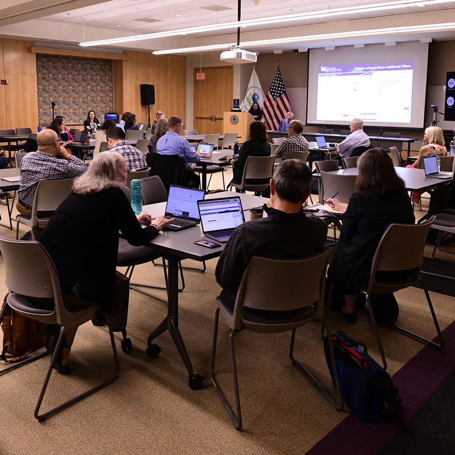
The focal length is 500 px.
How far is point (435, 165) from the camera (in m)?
5.582
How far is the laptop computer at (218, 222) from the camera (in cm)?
304.5
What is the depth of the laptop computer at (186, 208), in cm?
332.0
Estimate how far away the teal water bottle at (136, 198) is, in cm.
376.9
